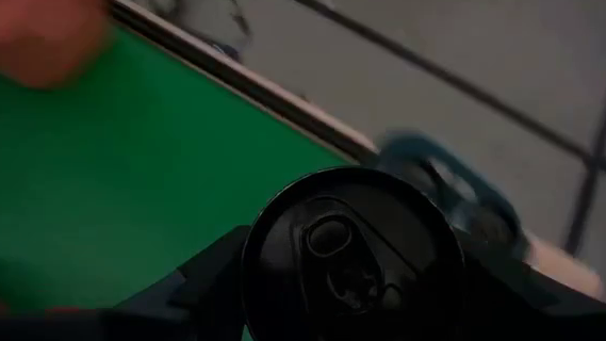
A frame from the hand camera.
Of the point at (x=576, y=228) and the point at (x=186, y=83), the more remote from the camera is the point at (x=576, y=228).
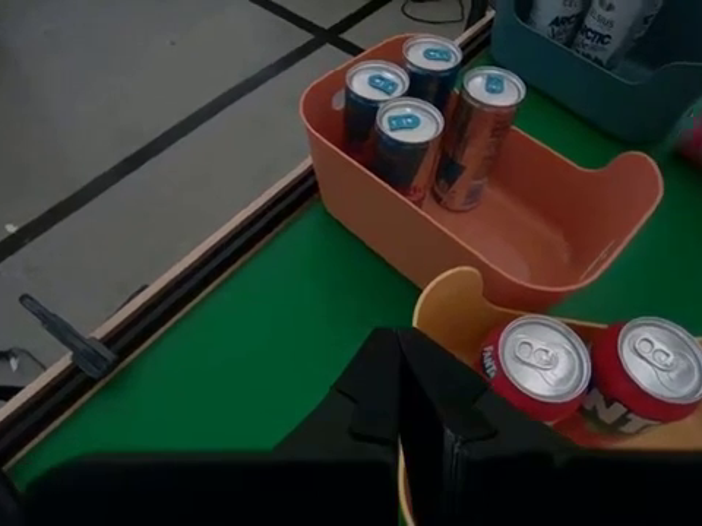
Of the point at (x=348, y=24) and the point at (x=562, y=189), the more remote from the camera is the point at (x=348, y=24).
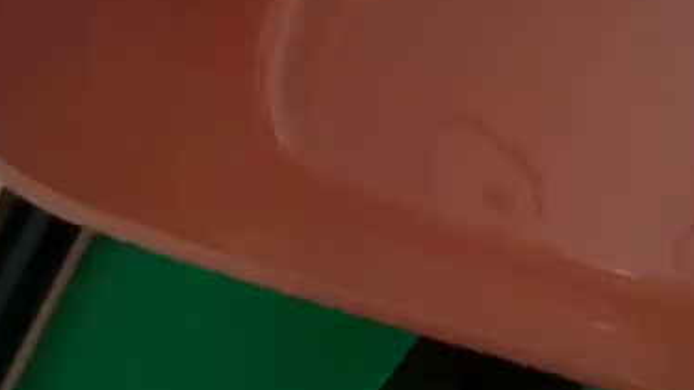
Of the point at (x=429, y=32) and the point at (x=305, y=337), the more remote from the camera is the point at (x=305, y=337).
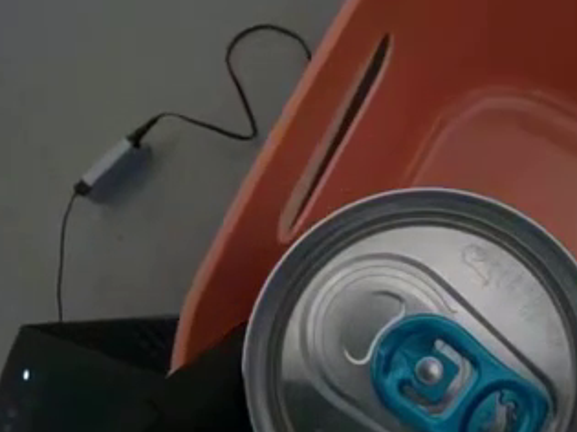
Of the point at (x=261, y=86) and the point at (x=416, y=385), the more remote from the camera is the point at (x=261, y=86).
